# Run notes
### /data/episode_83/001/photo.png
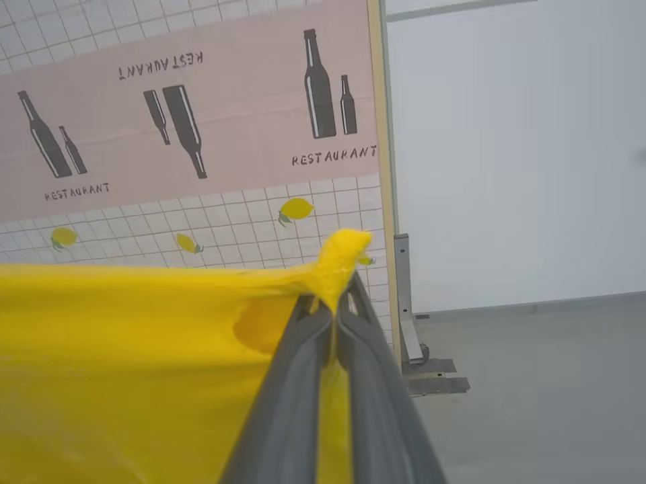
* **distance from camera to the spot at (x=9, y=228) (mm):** 810
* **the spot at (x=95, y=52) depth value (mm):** 606
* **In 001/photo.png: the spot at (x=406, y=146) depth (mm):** 829
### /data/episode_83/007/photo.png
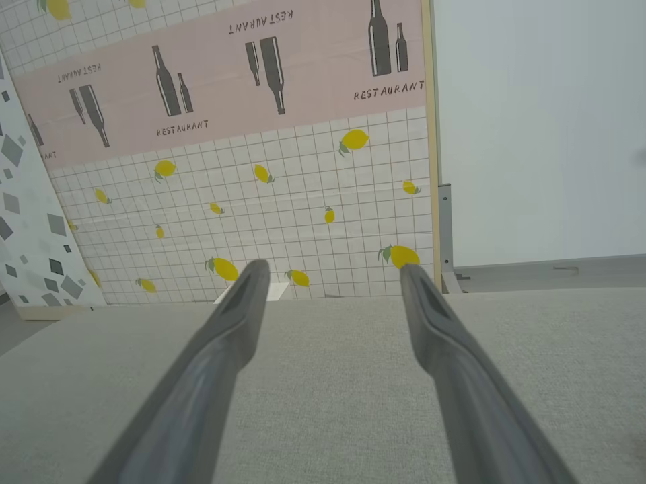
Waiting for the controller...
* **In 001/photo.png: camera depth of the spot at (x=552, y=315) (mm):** 1070
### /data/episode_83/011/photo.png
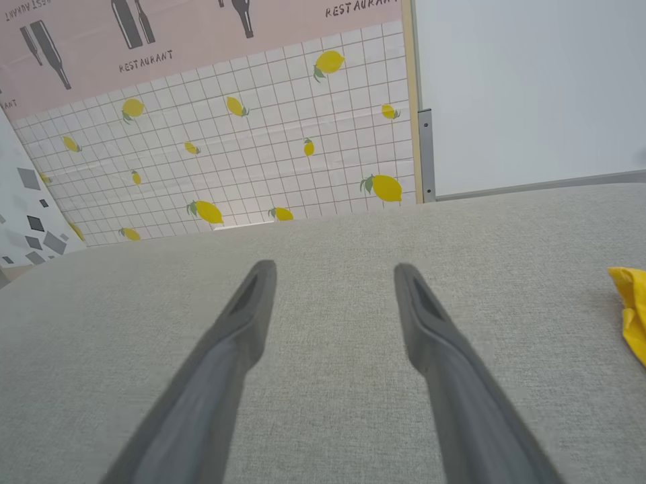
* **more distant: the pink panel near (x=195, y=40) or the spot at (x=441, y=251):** pink panel near (x=195, y=40)
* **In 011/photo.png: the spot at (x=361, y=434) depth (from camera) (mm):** 205
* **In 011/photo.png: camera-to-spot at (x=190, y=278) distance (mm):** 404
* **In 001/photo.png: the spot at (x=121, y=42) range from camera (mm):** 597
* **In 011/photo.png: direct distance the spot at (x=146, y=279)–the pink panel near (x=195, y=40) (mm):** 723
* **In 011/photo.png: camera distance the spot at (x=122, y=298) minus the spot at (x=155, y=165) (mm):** -657
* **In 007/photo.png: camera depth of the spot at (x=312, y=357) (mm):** 379
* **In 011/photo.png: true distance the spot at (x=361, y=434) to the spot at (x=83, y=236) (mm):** 1412
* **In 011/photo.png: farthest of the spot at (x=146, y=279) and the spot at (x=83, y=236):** spot at (x=83, y=236)
